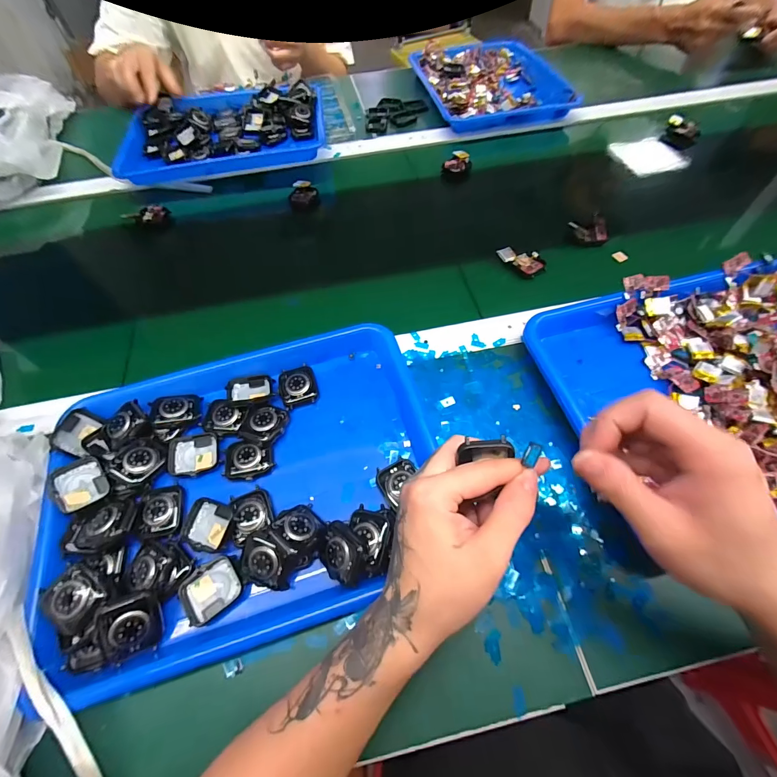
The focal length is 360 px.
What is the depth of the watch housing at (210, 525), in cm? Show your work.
Opposite edges: (216, 500), (197, 551)
True size ~ 4.5 cm
Size in pixels = sqrt((216 - 197)**2 + (551 - 500)**2) = 54 px
Depth = focal length * true size / size in pixels = 360 * 4.5 / 54 = 30.0 cm
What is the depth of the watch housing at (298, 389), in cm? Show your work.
Opposite edges: (278, 392), (316, 382)
True size ~ 4.1 cm
Size in pixels = sqrt((316 - 278)**2 + (392 - 382)**2) = 39 px
Depth = focal length * true size / size in pixels = 360 * 4.1 / 39 = 37.8 cm
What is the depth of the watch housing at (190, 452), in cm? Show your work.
Opposite edges: (168, 455), (218, 455)
True size ~ 4.7 cm
Size in pixels = 218 - 168 = 50 px
Depth = focal length * true size / size in pixels = 360 * 4.7 / 50 = 33.8 cm
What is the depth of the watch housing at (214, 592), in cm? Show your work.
Opposite edges: (184, 609), (236, 571)
True size ~ 5.2 cm
Size in pixels = sqrt((236 - 184)**2 + (609 - 571)**2) = 64 px
Depth = focal length * true size / size in pixels = 360 * 5.2 / 64 = 29.2 cm
